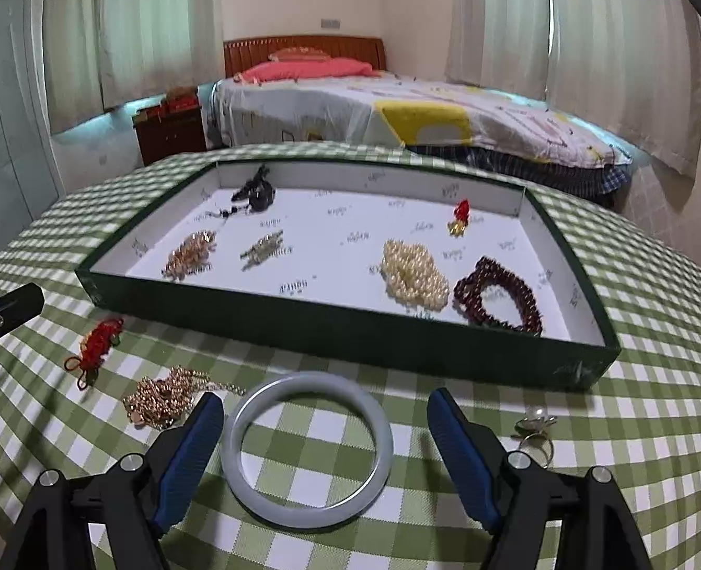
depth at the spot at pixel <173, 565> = 0.071 m.
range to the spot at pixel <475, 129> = 0.584 m.
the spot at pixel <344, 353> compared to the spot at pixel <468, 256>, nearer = The spot at pixel <344, 353>.
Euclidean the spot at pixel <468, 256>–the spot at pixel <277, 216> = 0.164 m.
